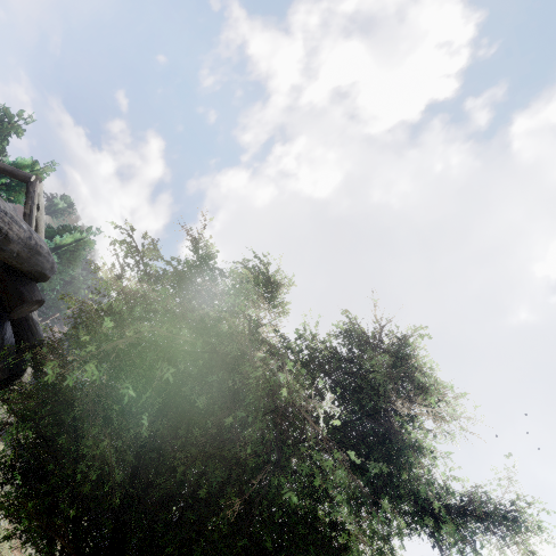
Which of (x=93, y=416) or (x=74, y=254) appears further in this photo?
(x=74, y=254)

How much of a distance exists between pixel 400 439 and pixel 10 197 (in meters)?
27.7

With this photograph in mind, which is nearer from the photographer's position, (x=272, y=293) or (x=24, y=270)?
(x=24, y=270)

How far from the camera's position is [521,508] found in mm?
5519

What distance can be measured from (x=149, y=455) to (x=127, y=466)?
2.60 feet

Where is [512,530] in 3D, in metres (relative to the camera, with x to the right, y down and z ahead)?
(2.96, 3.20, 5.31)

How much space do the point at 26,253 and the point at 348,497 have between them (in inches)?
149

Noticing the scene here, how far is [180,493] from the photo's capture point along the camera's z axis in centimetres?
414

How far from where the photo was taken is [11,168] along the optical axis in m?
13.1

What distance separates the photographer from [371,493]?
15.2 ft

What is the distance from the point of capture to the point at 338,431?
16.1 ft

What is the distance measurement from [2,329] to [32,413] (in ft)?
5.87

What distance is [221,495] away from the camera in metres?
3.68

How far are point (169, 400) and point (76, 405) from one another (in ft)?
3.04

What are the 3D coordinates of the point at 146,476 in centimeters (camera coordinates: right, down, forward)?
(-147, 214, 408)

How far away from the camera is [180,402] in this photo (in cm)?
361

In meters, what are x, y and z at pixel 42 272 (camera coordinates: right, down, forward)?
(-3.05, -0.08, 4.46)

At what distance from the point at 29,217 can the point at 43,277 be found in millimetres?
10745

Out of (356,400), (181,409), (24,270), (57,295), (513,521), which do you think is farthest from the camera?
(57,295)

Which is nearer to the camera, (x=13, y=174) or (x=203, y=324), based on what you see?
(x=203, y=324)

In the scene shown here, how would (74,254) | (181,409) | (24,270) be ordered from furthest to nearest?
1. (74,254)
2. (24,270)
3. (181,409)

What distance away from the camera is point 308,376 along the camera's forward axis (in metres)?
6.16

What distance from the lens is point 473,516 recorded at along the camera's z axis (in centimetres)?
537
